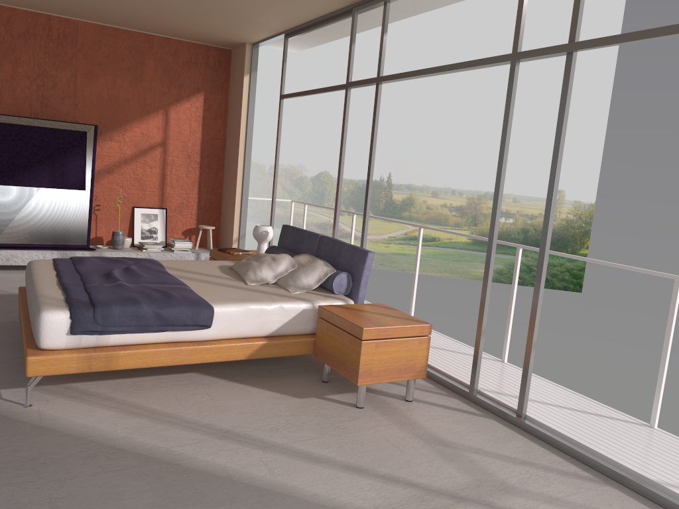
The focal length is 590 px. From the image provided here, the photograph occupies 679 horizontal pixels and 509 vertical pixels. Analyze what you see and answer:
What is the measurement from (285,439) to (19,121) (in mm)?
5653

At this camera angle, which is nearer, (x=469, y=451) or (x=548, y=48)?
(x=469, y=451)

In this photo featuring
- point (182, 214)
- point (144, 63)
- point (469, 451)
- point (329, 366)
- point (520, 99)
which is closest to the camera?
point (469, 451)

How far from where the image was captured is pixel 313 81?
2469 cm

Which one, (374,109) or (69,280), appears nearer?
(69,280)

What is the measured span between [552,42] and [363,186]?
9258 millimetres

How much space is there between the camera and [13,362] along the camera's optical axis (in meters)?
4.15

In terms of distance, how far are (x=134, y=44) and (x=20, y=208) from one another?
2.60m

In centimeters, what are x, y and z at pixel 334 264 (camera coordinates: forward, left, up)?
(505, 4, -8)

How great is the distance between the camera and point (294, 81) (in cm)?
2484

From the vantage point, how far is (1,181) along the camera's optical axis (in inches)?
273

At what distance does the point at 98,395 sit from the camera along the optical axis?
12.2ft

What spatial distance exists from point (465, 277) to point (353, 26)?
64.9 ft

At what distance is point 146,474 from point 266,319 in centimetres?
154

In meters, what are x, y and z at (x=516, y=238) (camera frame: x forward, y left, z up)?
(24.01, -7.22, 0.64)

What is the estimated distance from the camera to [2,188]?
6934mm

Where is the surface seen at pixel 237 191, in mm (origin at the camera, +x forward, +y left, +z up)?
(8213, 1431, 875)

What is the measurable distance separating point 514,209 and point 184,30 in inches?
738

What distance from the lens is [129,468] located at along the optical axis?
9.47 feet

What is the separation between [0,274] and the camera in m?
6.88

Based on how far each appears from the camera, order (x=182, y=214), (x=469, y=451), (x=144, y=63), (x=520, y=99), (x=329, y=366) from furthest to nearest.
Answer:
(x=520, y=99), (x=182, y=214), (x=144, y=63), (x=329, y=366), (x=469, y=451)

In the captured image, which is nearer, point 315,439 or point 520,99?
point 315,439

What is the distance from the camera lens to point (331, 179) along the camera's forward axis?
25.1 meters
